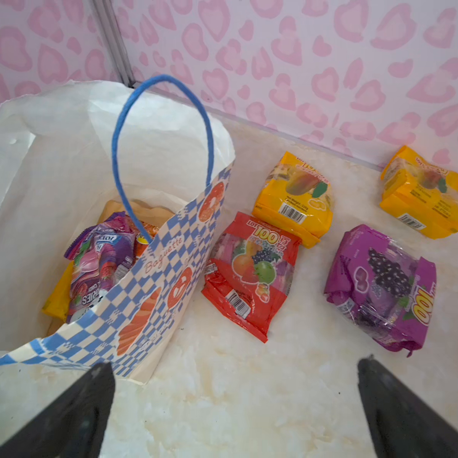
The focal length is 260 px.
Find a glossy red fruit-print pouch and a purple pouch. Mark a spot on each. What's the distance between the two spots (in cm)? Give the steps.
Glossy red fruit-print pouch: at (249, 271), depth ≈ 41.4 cm
Purple pouch: at (381, 285), depth ≈ 39.3 cm
Difference across the image ≈ 20.2 cm
Depth difference = 41.4 - 39.3 = 2.1 cm
Distance = √(difference across the image² + depth difference²) = √(20.2² + 2.1²) = 20.3 cm
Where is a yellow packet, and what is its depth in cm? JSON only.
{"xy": [421, 193], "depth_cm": 44.9}
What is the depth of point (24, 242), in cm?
32.4
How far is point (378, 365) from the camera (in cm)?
8.6
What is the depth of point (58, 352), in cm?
17.8
